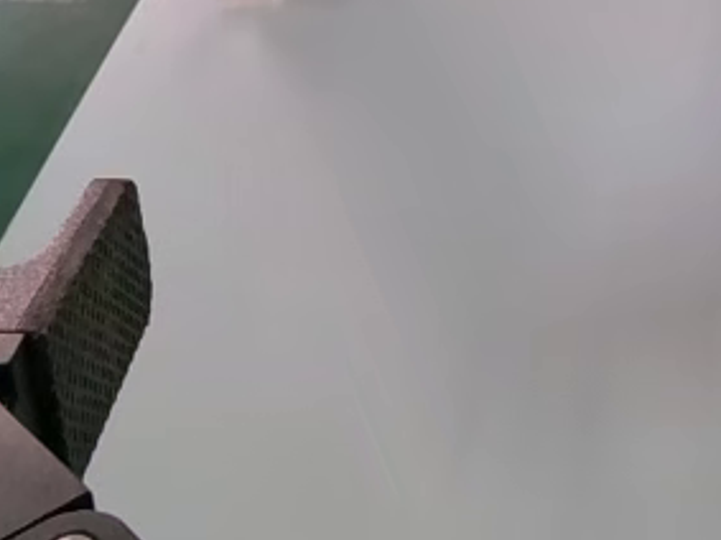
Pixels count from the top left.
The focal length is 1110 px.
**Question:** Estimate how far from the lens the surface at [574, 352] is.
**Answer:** 0.577 m

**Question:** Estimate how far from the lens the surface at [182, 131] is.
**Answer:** 0.711 m

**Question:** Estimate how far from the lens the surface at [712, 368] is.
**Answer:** 0.563 m

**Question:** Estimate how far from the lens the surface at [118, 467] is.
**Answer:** 0.562 m

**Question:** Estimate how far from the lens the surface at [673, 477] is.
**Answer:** 0.526 m

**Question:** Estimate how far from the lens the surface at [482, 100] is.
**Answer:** 0.708 m

